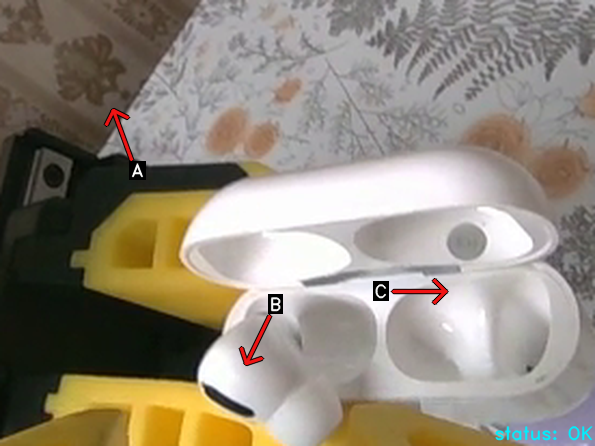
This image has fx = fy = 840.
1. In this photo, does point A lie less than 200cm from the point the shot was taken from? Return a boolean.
True
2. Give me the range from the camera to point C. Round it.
13cm
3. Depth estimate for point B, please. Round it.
12cm
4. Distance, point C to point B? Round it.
3cm
